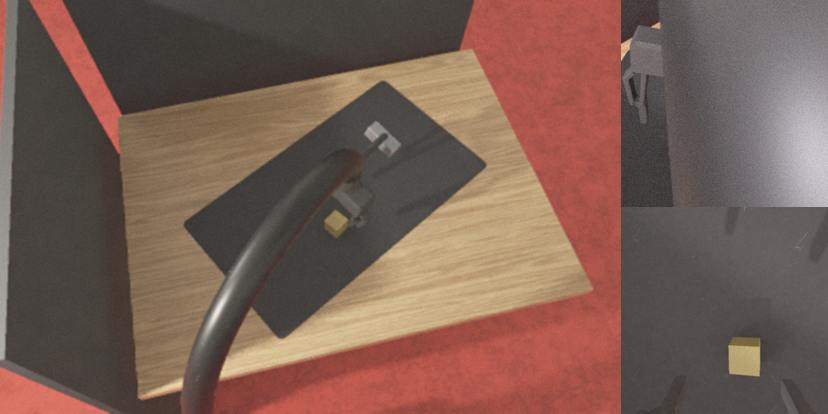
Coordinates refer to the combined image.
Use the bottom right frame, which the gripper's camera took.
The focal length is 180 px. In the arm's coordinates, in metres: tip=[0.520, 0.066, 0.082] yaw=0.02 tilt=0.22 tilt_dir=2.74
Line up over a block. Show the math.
Block: pixel (744, 356)
Where the gripper would land: (740, 360)
Gap right in the image ≈ 0.005 m
Gap up in the image ≈ 0.006 m
Image right, in the arm's axes = (cos(yaw), sin(yaw)) = (cos(0.02), sin(0.02)) = (1.000, 0.020)
Image up, in the arm's axes = (-sin(yaw), cos(yaw)) = (-0.020, 1.000)
Move = gap right × image right + gap up × image up = 0.005 × (1.000, 0.020) + 0.006 × (-0.020, 1.000) = (0.005, 0.006) m
New position = tip + move = (0.520, 0.066) + (0.005, 0.006) = (0.525, 0.072) m
Length of the move = √(0.005² + 0.006²) = 0.008 m
Lined up before the move (within 0.02 m)? 0.008 < 0.02, so yes
